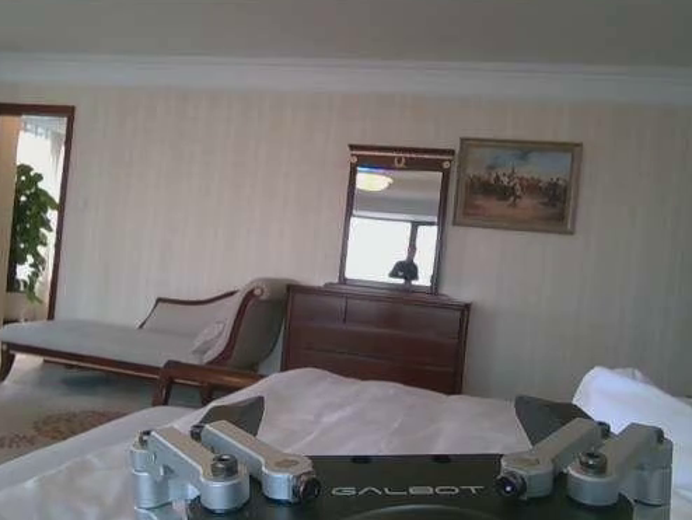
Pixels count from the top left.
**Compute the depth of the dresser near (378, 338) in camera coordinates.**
About 3349 millimetres.

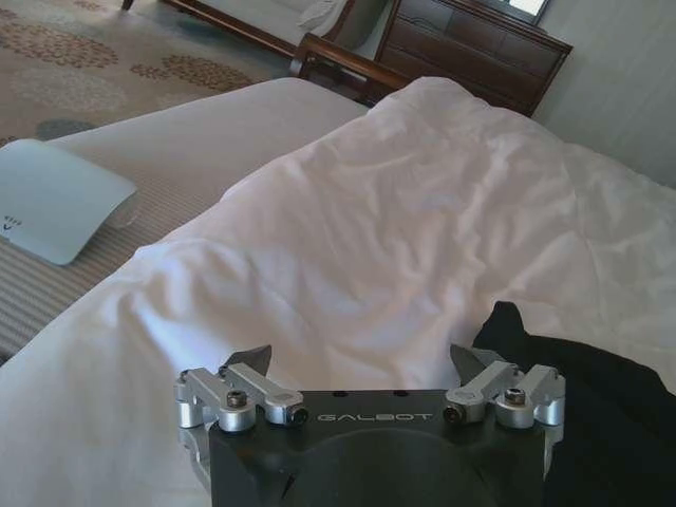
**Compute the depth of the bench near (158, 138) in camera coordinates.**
About 859 millimetres.

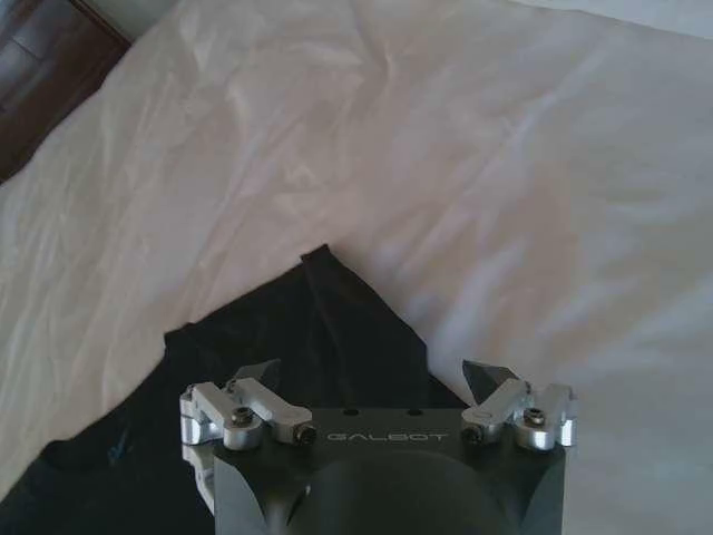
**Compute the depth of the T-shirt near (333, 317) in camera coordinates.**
About 322 millimetres.

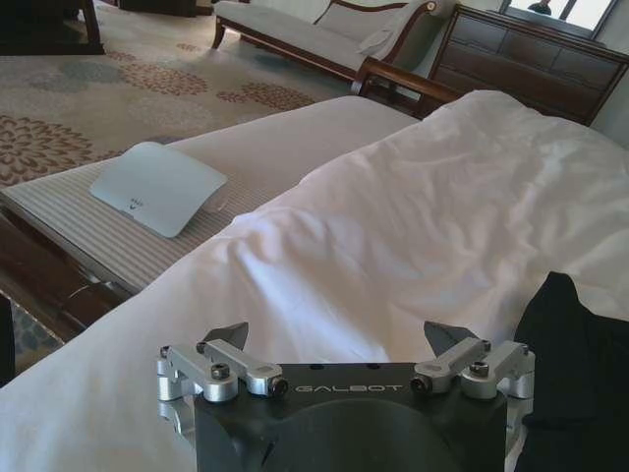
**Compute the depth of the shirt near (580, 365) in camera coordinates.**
About 310 millimetres.

